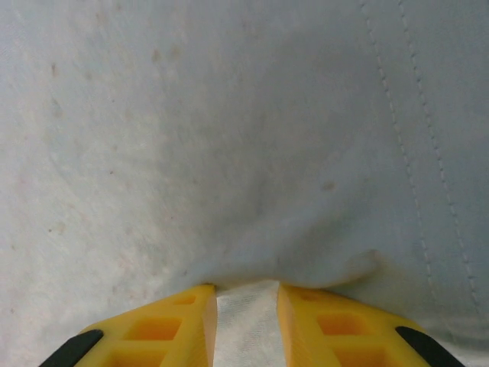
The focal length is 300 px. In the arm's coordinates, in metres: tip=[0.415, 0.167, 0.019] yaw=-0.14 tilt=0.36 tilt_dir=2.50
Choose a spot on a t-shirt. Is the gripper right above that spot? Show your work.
T-shirt: pixel (229, 153)
Going straight down, the gripper lands at: (251, 292)
Offset right in the image ≈ -0.004 m
Offset up in the image ≈ 0.046 m
Image right, in the arm's axes = (cos(yaw), sin(yaw)) = (cos(-0.14), sin(-0.14)) = (0.990, -0.140)
Image up, in the arm's axes = (-sin(yaw), cos(yaw)) = (0.140, 0.990)
Move = offset right * image right + offset up * image up = -0.004 * (0.990, -0.140) + 0.046 * (0.140, 0.990) = (0.002, 0.046) m
New position = tip + move = (0.415, 0.167) + (0.002, 0.046) = (0.417, 0.213) m
Distance to move = sqrt(0.002^2 + 0.046^2) = 0.046 m
Lined up (within 0.02 m)? 0.046 >= 0.02, so no
